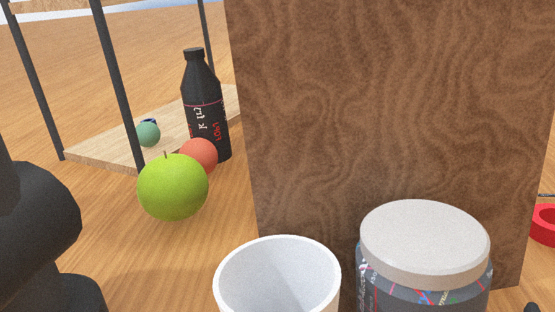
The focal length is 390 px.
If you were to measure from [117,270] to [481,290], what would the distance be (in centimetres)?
33.6

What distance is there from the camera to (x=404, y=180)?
0.275 m

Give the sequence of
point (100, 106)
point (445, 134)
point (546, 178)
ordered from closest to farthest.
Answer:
1. point (445, 134)
2. point (546, 178)
3. point (100, 106)

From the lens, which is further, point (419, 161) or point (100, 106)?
point (100, 106)

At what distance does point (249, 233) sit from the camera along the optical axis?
44.0 cm

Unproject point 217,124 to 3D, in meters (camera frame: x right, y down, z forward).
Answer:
(-0.090, -0.048, 0.588)

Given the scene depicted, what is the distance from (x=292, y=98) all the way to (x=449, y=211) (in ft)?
0.409

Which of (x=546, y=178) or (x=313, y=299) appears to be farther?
(x=546, y=178)

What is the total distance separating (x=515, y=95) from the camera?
0.258 metres

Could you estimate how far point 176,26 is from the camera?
2.547 m

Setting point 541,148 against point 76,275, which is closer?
point 541,148

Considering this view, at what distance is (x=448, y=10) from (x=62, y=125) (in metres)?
0.863

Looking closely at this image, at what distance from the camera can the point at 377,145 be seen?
261mm

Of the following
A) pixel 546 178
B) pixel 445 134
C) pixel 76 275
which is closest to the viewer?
pixel 445 134

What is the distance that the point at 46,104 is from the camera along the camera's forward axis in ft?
2.125

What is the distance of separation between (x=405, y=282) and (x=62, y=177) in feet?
1.903

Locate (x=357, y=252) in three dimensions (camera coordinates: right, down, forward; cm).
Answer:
(5.2, 6.3, 25.6)

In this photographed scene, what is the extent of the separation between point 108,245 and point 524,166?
1.358ft

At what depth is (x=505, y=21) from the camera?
237mm

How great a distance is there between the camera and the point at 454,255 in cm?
21.7

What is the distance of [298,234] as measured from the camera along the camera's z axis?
0.928ft

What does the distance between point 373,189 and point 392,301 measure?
0.078 metres

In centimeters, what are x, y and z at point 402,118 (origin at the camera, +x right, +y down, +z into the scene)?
(8.1, -2.4, 25.5)
